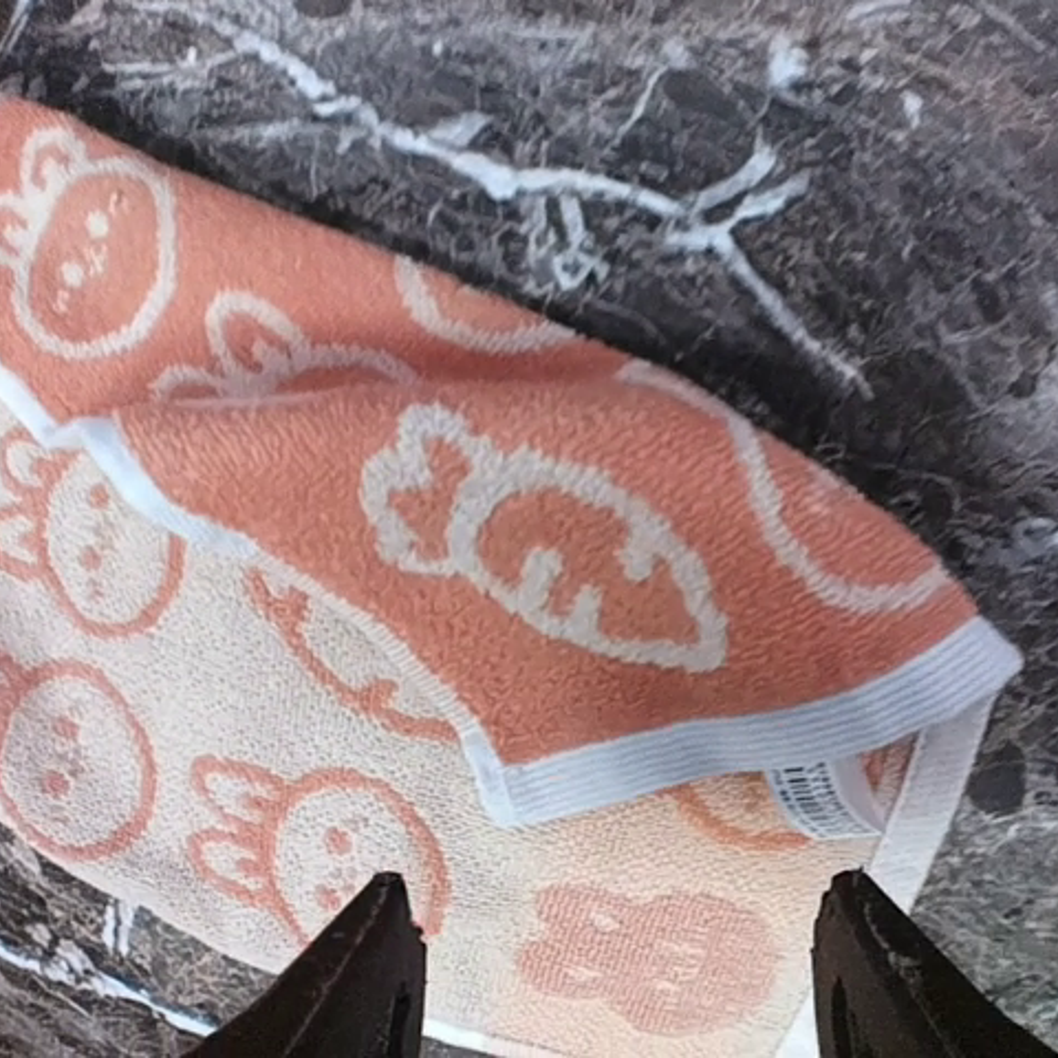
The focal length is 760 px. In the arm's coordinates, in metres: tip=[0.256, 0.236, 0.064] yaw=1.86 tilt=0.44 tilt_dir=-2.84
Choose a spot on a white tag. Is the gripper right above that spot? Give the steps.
White tag: pixel (825, 799)
Going straight down, the gripper lands at: (620, 795)
Error right in the image ≈ 0.040 m
Error up in the image ≈ 0.000 m
Image right, in the arm's axes = (cos(yaw), sin(yaw)) = (cos(1.86), sin(1.86)) = (-0.285, 0.958)
Image up, in the arm's axes = (-sin(yaw), cos(yaw)) = (-0.958, -0.285)
Move = error right × image right + error up × image up = 0.040 × (-0.285, 0.958) + 0.000 × (-0.958, -0.285) = (-0.011, 0.038) m
Goal = tip + move = (0.256, 0.236) + (-0.011, 0.038) = (0.245, 0.274) m
Length of the move = √((-0.011)² + 0.038²) = 0.040 m
Lined up (within 0.02 m)? 0.040 ≥ 0.02, so no
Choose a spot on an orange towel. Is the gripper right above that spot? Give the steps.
Orange towel: pixel (311, 527)
Going straight down, the gripper lands at: (620, 795)
Error right in the image ≈ -0.049 m
Error up in the image ≈ 0.052 m
Image right, in the arm's axes = (cos(yaw), sin(yaw)) = (cos(1.86), sin(1.86)) = (-0.285, 0.958)
Image up, in the arm's axes = (-sin(yaw), cos(yaw)) = (-0.958, -0.285)
Move = error right × image right + error up × image up = -0.049 × (-0.285, 0.958) + 0.052 × (-0.958, -0.285) = (-0.036, -0.062) m
Goal = tip + move = (0.256, 0.236) + (-0.036, -0.062) = (0.220, 0.174) m
Length of the move = √((-0.036)² + (-0.062)²) = 0.072 m
Lined up (within 0.02 m)? 0.072 ≥ 0.02, so no
